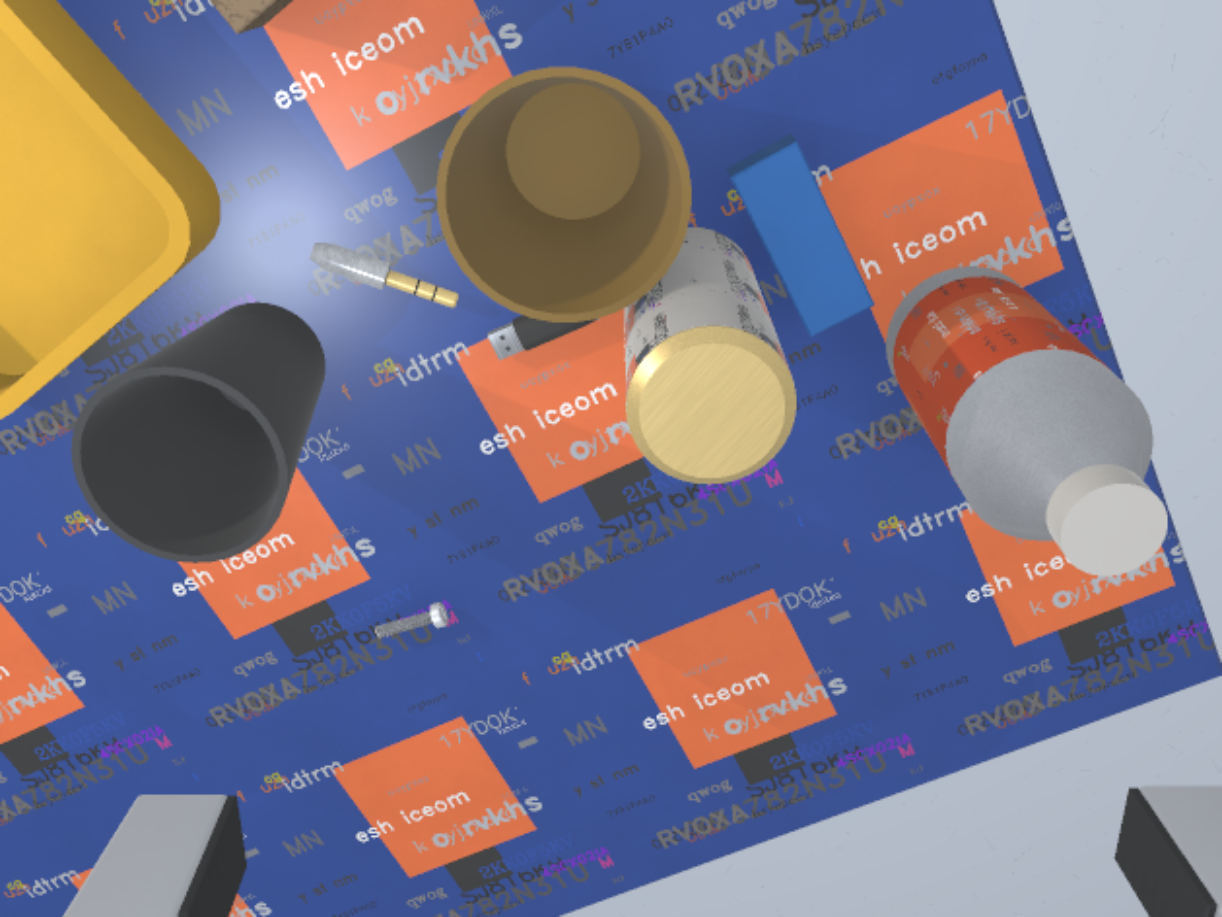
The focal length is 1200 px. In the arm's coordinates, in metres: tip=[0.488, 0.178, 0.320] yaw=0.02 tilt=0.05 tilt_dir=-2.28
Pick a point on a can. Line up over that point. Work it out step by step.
Can: pixel (706, 368)
Going straight down, the gripper lands at: (636, 154)
Error right in the image ≈ 0.020 m
Error up in the image ≈ -0.040 m
Image right, in the arm's axes = (cos(yaw), sin(yaw)) = (cos(0.02), sin(0.02)) = (1.000, 0.020)
Image up, in the arm's axes = (-sin(yaw), cos(yaw)) = (-0.020, 1.000)
Move = error right * image right + error up * image up = 0.020 * (1.000, 0.020) + (-0.040) * (-0.020, 1.000) = (0.021, -0.040) m
New position = tip + move = (0.488, 0.178) + (0.021, -0.040) = (0.509, 0.138) m
Distance to move = sqrt(0.021^2 + (-0.040)^2) = 0.045 m
Lined up before moving (within 0.02 m)? 0.045 >= 0.02, so no
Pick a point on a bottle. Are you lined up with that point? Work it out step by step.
Bottle: pixel (1028, 418)
Going straight down, the gripper lands at: (636, 154)
Error right in the image ≈ 0.121 m
Error up in the image ≈ -0.058 m
Image right, in the arm's axes = (cos(yaw), sin(yaw)) = (cos(0.02), sin(0.02)) = (1.000, 0.020)
Image up, in the arm's axes = (-sin(yaw), cos(yaw)) = (-0.020, 1.000)
Move = error right * image right + error up * image up = 0.121 * (1.000, 0.020) + (-0.058) * (-0.020, 1.000) = (0.122, -0.056) m
New position = tip + move = (0.488, 0.178) + (0.122, -0.056) = (0.610, 0.122) m
Distance to move = sqrt(0.122^2 + (-0.056)^2) = 0.134 m
Lined up (within 0.02 m)? 0.134 >= 0.02, so no
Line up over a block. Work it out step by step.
Block: pixel (801, 236)
Going straight down, the gripper lands at: (636, 154)
Error right in the image ≈ 0.063 m
Error up in the image ≈ -0.028 m
Image right, in the arm's axes = (cos(yaw), sin(yaw)) = (cos(0.02), sin(0.02)) = (1.000, 0.020)
Image up, in the arm's axes = (-sin(yaw), cos(yaw)) = (-0.020, 1.000)
Move = error right * image right + error up * image up = 0.063 * (1.000, 0.020) + (-0.028) * (-0.020, 1.000) = (0.064, -0.027) m
New position = tip + move = (0.488, 0.178) + (0.064, -0.027) = (0.552, 0.151) m
Distance to move = sqrt(0.064^2 + (-0.027)^2) = 0.069 m
Lined up before moving (within 0.02 m)? 0.069 >= 0.02, so no
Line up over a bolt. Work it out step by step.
Bolt: pixel (416, 620)
Going straight down, the gripper lands at: (636, 154)
Error right in the image ≈ -0.098 m
Error up in the image ≈ -0.211 m
Image right, in the arm's axes = (cos(yaw), sin(yaw)) = (cos(0.02), sin(0.02)) = (1.000, 0.020)
Image up, in the arm's axes = (-sin(yaw), cos(yaw)) = (-0.020, 1.000)
Move = error right * image right + error up * image up = -0.098 * (1.000, 0.020) + (-0.211) * (-0.020, 1.000) = (-0.094, -0.213) m
New position = tip + move = (0.488, 0.178) + (-0.094, -0.213) = (0.394, -0.035) m
Distance to move = sqrt((-0.094)^2 + (-0.213)^2) = 0.233 m
Lined up before moving (within 0.02 m)? 0.233 >= 0.02, so no
